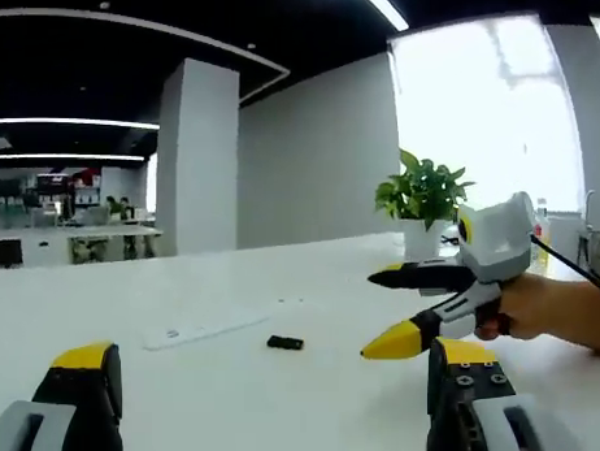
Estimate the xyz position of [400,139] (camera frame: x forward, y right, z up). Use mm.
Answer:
(2395, 969, 795)

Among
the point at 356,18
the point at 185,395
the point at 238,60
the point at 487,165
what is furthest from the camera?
the point at 238,60

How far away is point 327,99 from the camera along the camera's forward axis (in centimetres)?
288.5

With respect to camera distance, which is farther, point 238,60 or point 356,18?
point 238,60

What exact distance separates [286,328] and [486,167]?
89.72 inches

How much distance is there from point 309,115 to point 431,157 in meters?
1.529

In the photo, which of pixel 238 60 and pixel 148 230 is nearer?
pixel 148 230

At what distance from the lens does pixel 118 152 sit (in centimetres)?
446.2

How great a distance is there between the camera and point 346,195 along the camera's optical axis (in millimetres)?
2772

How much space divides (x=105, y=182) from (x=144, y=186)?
0.822m

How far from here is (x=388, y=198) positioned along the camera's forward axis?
0.951 meters

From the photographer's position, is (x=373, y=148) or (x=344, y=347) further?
(x=373, y=148)

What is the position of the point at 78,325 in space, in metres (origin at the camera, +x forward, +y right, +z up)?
(0.257, -0.286, -0.137)

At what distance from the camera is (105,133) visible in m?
4.052

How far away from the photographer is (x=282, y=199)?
335.3 cm

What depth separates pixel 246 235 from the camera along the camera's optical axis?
3819 millimetres

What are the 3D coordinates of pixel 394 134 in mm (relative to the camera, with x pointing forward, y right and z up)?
(2404, 910, 846)

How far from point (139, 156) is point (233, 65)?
2982 millimetres

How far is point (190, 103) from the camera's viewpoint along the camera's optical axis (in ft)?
8.178

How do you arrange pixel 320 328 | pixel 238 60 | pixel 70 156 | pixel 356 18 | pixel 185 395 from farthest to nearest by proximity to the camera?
pixel 70 156, pixel 238 60, pixel 356 18, pixel 320 328, pixel 185 395

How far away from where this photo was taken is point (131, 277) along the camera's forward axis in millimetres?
512

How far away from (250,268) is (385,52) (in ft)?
9.096

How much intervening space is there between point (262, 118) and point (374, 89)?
1690 millimetres
